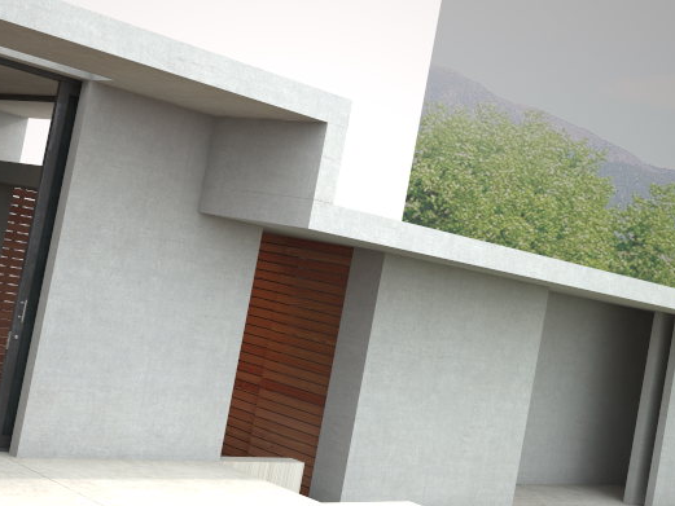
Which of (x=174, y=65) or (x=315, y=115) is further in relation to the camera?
(x=315, y=115)

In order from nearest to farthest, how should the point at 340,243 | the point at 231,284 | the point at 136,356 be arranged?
the point at 136,356 → the point at 231,284 → the point at 340,243

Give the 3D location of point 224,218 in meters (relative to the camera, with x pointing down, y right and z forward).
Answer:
(-0.34, -1.09, 10.96)

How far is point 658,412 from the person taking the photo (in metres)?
18.3

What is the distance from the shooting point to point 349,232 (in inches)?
395

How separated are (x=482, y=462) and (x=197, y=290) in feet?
17.4

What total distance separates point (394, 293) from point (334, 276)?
923 millimetres

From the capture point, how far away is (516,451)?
1498 centimetres

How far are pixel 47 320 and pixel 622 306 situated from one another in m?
12.1

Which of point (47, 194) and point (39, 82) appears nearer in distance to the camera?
point (47, 194)

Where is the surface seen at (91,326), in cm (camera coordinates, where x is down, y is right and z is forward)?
(65, -217, 1001)

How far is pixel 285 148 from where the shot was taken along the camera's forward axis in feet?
32.8

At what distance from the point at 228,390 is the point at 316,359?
240 cm

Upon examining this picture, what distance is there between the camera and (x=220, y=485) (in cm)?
1014

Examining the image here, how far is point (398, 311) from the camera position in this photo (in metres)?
13.0

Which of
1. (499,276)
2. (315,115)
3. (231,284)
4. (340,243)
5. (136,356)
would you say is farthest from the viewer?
(499,276)

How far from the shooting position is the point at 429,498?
1379 centimetres

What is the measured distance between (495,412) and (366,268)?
298 centimetres

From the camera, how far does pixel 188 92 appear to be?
9.37 meters

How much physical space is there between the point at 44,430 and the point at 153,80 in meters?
3.17

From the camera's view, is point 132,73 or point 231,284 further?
point 231,284

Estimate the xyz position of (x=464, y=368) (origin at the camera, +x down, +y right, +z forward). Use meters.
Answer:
(1.38, 1.52, 13.98)

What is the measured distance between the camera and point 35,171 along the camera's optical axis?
1274cm
